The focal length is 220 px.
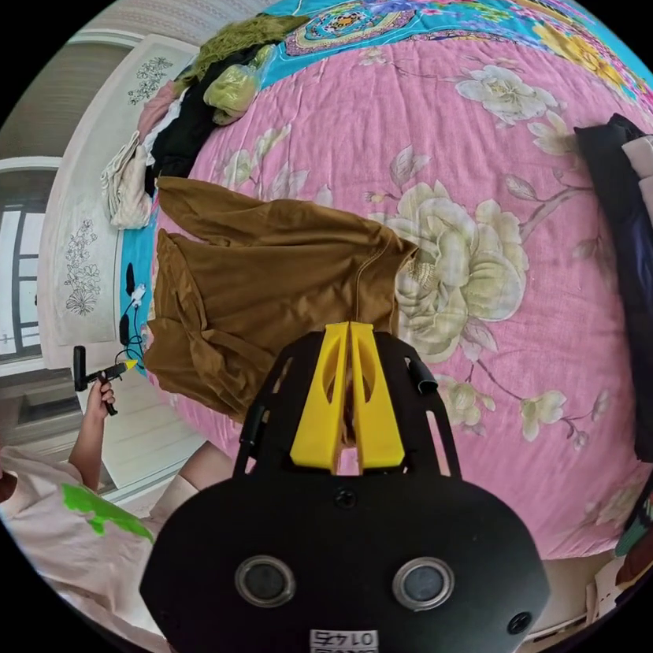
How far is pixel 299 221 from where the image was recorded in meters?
0.272

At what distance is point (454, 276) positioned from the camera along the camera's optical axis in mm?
207

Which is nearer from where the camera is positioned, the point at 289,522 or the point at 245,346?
the point at 289,522

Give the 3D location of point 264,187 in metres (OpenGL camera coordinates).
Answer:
(-0.109, 0.233, -0.327)

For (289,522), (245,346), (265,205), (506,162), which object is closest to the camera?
(289,522)

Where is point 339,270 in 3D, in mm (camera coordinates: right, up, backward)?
(16, 70, -272)

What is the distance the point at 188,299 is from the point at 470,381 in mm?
513

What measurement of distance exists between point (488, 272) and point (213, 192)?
1.623ft

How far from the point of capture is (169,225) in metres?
0.519

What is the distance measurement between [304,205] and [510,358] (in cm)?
30.4

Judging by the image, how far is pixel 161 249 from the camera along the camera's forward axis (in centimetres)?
51.3

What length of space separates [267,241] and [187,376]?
1.254 feet

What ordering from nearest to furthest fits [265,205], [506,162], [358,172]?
[506,162]
[358,172]
[265,205]

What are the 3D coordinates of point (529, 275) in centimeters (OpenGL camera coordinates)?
(20.5, 5.3, -16.1)

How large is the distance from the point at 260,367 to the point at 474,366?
0.300 m

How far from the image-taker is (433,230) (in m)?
0.213

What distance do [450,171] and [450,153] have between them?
24 mm

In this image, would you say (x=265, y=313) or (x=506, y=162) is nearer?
(x=506, y=162)

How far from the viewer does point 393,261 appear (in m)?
0.238

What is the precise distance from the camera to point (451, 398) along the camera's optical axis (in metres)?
0.214

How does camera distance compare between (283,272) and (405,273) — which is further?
(283,272)

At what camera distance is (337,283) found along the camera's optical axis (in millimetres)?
275

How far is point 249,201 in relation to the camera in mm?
337
